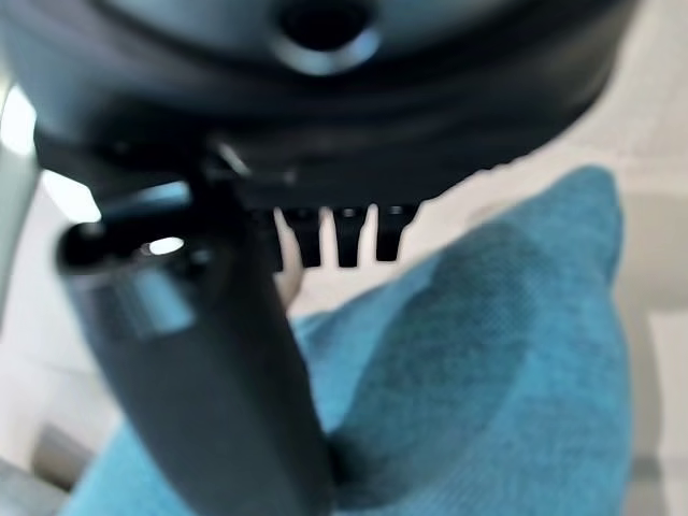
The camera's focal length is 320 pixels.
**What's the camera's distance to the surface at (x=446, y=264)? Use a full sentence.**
The surface at (x=446, y=264) sits 105 mm from the camera.

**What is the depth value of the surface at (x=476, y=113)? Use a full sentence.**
Measured from the camera, the surface at (x=476, y=113) is 53 mm away.

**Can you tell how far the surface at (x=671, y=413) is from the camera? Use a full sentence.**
From the viewpoint of this photo, the surface at (x=671, y=413) is 136 mm away.

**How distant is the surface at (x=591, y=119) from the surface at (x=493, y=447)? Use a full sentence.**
The 3D distance between the surface at (x=493, y=447) and the surface at (x=591, y=119) comes to 195 mm.

